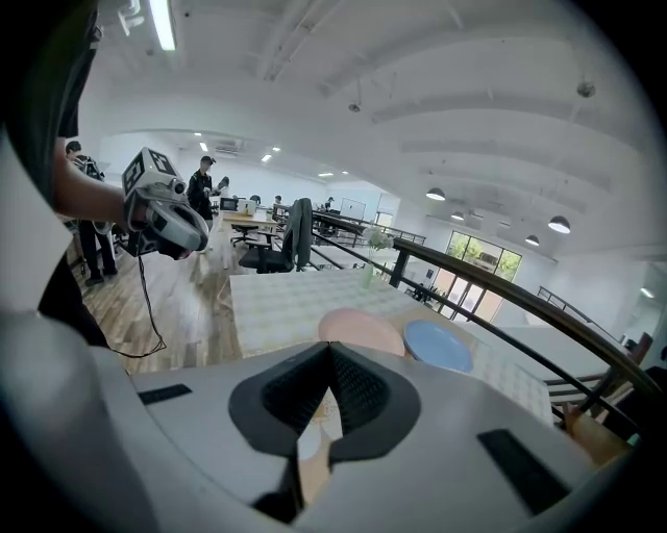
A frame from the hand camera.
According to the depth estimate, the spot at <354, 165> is 3.9 meters from the camera.
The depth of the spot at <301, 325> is 0.4 meters.
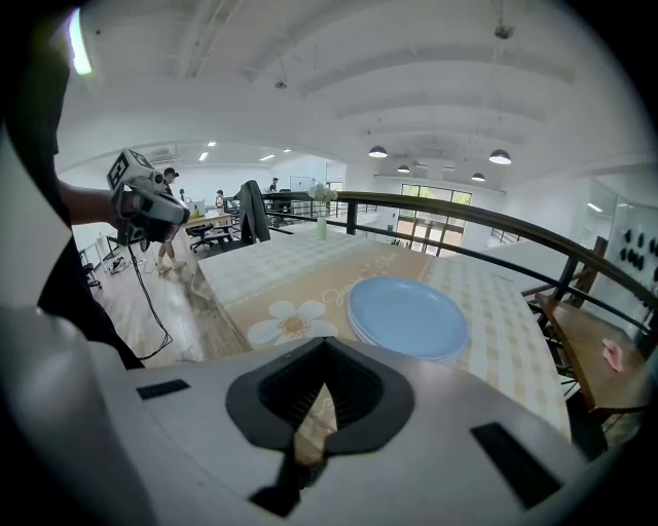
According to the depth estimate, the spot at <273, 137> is 3.3 meters from the camera.
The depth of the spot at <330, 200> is 0.8 meters.
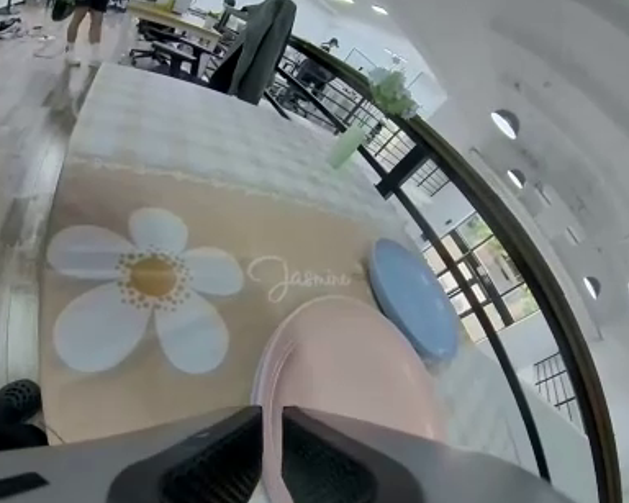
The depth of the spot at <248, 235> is 0.3 meters.
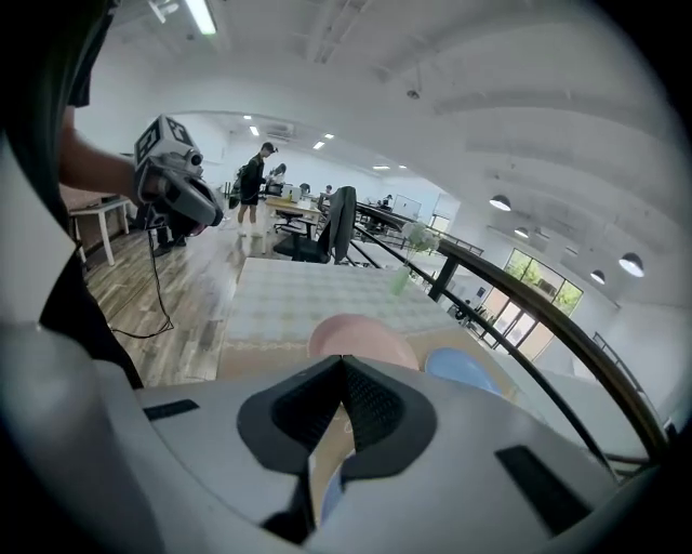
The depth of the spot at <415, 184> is 4.6 meters.
